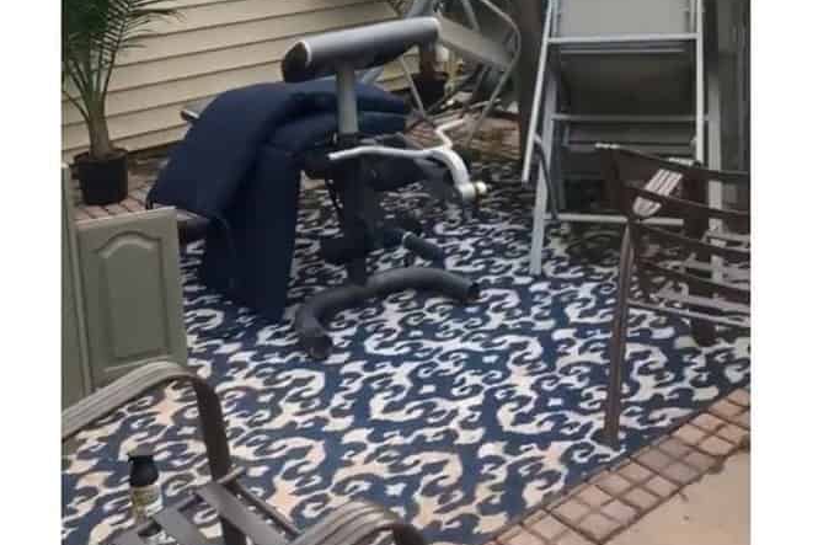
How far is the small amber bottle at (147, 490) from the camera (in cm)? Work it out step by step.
Endpoints: (139, 448), (146, 521)
Physical size ≈ 13.3 cm
Apparent size = √((146 − 139)² + (521 − 448)²) = 73 px
Focal length ≈ 1080 px
Distance from the camera = focal length × physical size ÷ apparent size = 1080 × 13.3 ÷ 73 = 196.8 cm
